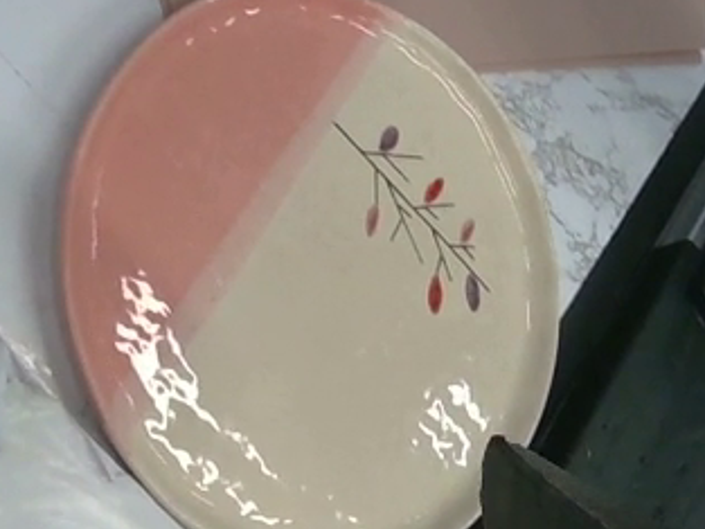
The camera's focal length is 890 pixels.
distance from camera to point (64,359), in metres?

0.262 m.

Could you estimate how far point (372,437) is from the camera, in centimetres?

31.9 cm.

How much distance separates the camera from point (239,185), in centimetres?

30.4 cm.

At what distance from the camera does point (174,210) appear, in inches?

11.3 in.

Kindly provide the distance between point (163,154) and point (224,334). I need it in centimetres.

6.2 cm.

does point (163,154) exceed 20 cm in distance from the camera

Yes.

